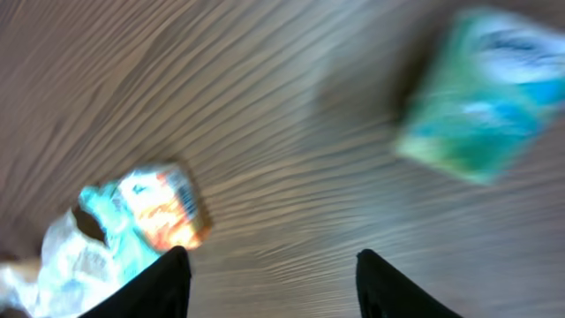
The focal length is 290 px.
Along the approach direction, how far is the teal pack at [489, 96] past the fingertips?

around 5.7 cm

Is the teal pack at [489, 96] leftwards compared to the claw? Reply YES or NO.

NO

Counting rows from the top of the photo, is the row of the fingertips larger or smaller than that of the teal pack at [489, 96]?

larger

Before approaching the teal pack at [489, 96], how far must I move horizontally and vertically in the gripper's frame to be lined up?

right: 9.4 cm, up: 4.3 cm

